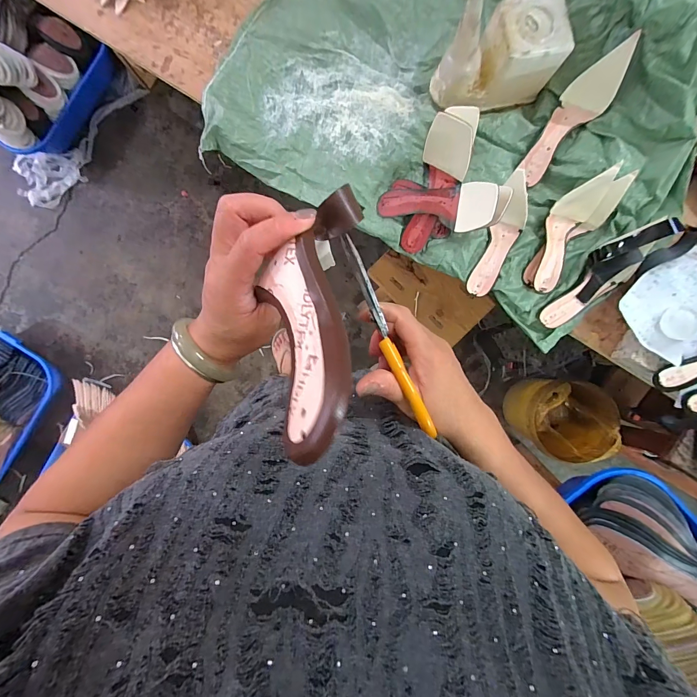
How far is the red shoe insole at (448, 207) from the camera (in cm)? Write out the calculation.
Edges: (377, 206), (506, 208)
Physical size ≈ 23.9 cm
Size in the image = sqrt((506 - 377)^2 + (208 - 206)^2) = 129 px
Focal length ≈ 330 px
Distance = focal length * physical size / size in the image = 330 * 23.9 / 129 = 61.1 cm
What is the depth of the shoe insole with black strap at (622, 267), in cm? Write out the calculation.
Edges: (539, 320), (696, 228)
Physical size ≈ 34.0 cm
Size in the image = sqrt((696 - 539)^2 + (320 - 228)^2) = 182 px
Distance = focal length * physical size / size in the image = 330 * 34.0 / 182 = 61.6 cm
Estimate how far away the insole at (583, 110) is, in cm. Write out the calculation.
Edges: (640, 37), (518, 167)
Physical size ≈ 32.5 cm
Size in the image = sqrt((640 - 518)^2 + (167 - 37)^2) = 178 px
Distance = focal length * physical size / size in the image = 330 * 32.5 / 178 = 60.3 cm
